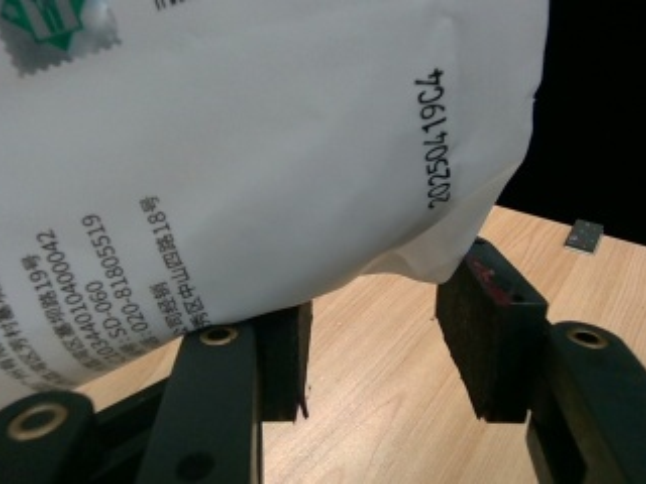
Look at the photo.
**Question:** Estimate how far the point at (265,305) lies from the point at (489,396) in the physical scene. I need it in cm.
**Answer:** 4.2

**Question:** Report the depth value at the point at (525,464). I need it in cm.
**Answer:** 19.0

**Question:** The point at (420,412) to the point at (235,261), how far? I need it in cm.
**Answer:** 17.9

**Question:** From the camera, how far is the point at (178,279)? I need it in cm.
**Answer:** 6.6

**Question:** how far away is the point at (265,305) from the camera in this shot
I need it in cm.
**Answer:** 7.2

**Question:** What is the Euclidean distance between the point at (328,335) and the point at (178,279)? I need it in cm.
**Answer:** 20.1

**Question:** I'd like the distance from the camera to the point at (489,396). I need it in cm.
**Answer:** 7.6

